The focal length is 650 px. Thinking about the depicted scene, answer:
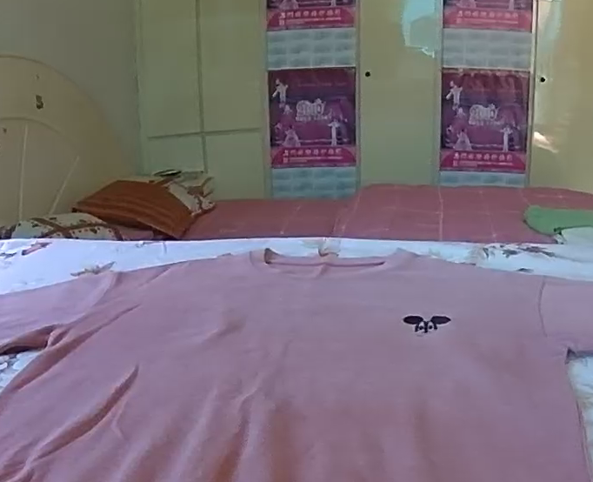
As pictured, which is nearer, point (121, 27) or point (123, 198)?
point (123, 198)

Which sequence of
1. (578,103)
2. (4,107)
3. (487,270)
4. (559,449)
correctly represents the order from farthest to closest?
1. (578,103)
2. (4,107)
3. (487,270)
4. (559,449)

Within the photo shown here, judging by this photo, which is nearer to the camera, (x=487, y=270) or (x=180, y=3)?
(x=487, y=270)

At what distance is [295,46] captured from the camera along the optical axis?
2.680m

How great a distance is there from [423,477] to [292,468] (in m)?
0.075

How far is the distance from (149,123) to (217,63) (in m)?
0.400

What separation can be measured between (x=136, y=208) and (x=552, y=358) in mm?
1753

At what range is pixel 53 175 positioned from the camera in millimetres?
2050

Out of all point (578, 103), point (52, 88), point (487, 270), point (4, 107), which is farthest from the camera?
point (578, 103)

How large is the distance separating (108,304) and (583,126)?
2.463m

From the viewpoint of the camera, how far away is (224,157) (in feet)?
9.312

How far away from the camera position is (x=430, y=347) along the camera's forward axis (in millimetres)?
499

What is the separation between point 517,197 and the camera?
2052 mm

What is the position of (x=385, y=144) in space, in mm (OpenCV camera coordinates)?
(364, -414, 2733)

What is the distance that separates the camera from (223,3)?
2662 mm

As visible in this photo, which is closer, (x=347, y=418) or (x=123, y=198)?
(x=347, y=418)

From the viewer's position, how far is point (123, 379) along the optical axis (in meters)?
0.478

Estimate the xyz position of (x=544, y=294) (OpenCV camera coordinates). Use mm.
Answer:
(239, 47, 595)

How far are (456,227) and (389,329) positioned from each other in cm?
127.1

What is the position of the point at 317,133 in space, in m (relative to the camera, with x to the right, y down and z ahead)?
(0.080, -0.462, 2.767)

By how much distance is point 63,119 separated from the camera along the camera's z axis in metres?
2.131

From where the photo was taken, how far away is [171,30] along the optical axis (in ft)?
8.898

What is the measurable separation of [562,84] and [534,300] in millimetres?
2287
